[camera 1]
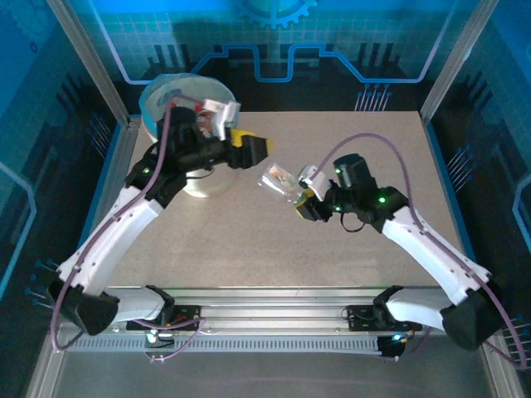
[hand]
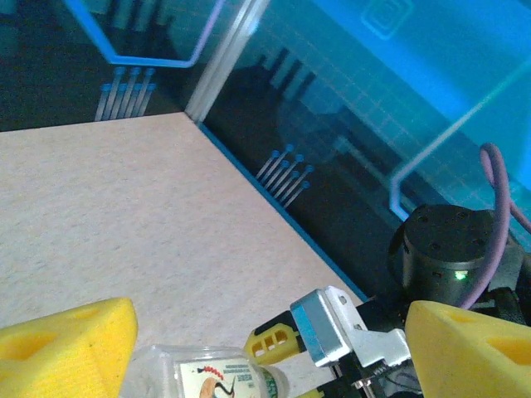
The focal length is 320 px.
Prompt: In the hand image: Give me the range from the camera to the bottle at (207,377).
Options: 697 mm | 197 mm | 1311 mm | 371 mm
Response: 197 mm

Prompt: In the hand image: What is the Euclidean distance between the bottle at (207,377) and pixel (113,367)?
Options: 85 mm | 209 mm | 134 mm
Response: 134 mm

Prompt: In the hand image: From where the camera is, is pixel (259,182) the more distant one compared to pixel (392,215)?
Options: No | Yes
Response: Yes

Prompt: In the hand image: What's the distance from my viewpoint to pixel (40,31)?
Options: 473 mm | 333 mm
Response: 473 mm

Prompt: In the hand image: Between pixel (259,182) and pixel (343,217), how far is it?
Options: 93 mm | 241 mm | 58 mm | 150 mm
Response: 241 mm

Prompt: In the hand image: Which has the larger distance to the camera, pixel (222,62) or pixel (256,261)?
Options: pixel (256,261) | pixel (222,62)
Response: pixel (222,62)

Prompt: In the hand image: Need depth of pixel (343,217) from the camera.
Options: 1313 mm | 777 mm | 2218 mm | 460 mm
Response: 777 mm

